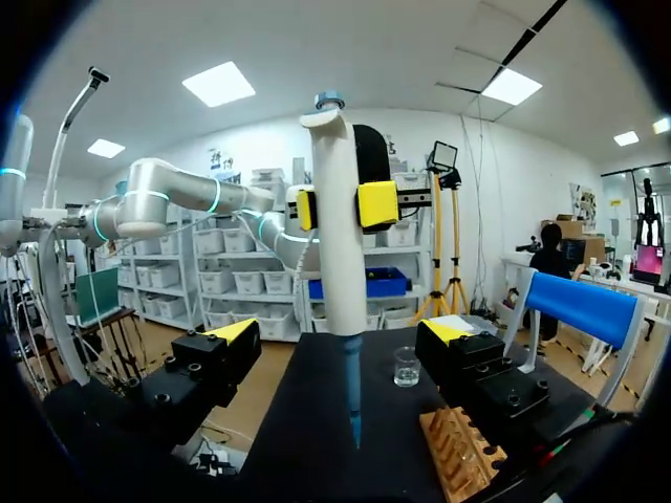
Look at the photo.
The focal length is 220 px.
The estimated distance from point (x=493, y=132) to the pipette seen at (x=338, y=220) is 3.39 m.
Between point (x=374, y=373) and the pipette seen at (x=338, y=220), the one closer to the camera is the pipette seen at (x=338, y=220).
The segment joining point (x=466, y=134) and point (x=301, y=367) has a length of 3.01 m.
